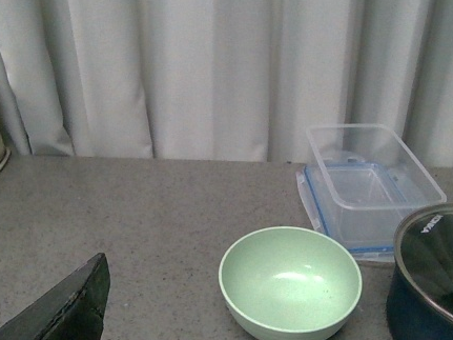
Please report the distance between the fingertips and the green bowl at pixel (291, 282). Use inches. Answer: around 14.2 inches
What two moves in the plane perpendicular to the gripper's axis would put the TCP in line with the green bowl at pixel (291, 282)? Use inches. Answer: 1.8 inches to the right, then 10.1 inches down
